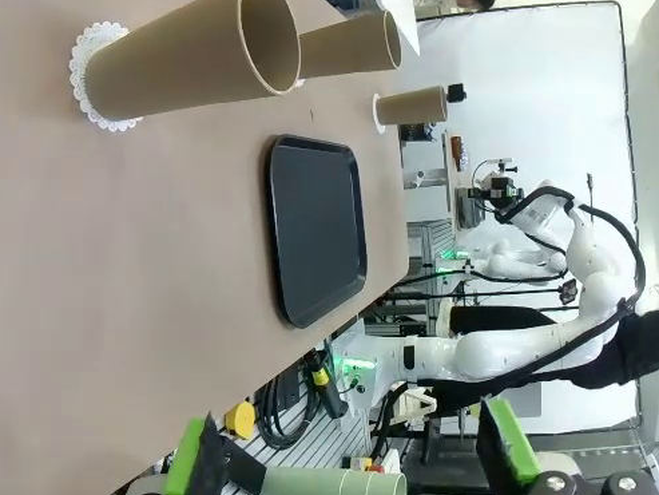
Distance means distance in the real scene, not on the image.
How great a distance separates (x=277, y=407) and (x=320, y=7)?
2.374 feet

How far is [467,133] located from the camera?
3507 mm

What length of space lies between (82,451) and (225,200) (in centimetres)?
30.4

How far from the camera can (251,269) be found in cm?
57.0

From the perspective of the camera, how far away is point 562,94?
3.231m

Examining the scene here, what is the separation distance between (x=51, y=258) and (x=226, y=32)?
19.9 cm

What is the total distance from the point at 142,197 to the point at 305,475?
0.590 m

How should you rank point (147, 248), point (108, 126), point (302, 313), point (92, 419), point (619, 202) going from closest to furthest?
point (92, 419) → point (108, 126) → point (147, 248) → point (302, 313) → point (619, 202)

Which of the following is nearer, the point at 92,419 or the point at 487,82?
the point at 92,419

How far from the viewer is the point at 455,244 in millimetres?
3000

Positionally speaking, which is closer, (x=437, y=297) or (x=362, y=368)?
(x=362, y=368)

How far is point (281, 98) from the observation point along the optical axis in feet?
2.143

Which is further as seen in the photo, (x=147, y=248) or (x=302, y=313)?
(x=302, y=313)

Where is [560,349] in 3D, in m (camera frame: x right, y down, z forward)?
(0.516, 0.231, 0.986)

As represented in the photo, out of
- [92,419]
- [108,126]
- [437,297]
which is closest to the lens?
[92,419]

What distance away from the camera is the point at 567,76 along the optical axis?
318.5 cm

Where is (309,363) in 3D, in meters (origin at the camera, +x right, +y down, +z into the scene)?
(-0.043, 0.239, 0.986)

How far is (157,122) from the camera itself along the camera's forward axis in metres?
0.423

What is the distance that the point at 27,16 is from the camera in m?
0.280

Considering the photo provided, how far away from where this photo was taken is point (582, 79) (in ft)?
10.364

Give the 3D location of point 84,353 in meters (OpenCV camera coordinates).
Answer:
(-0.188, 0.081, 0.334)

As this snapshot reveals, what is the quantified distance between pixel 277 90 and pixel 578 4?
3.731 meters

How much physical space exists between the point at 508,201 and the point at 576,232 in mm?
212
